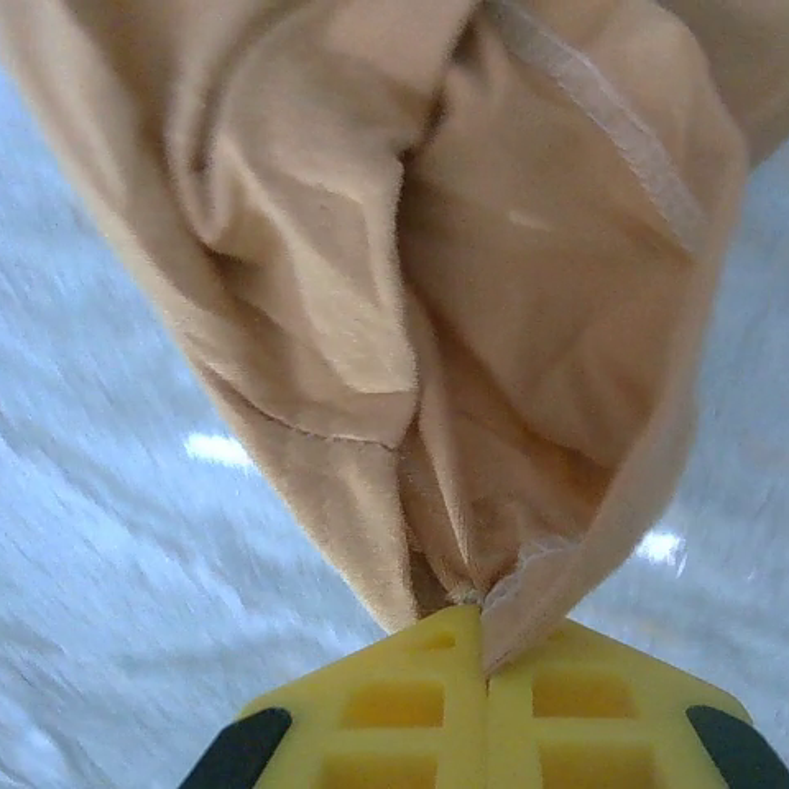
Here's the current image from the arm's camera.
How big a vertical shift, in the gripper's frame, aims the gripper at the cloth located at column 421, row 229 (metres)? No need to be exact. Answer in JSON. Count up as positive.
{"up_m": 0.05}
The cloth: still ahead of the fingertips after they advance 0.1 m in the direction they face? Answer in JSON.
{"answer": false}
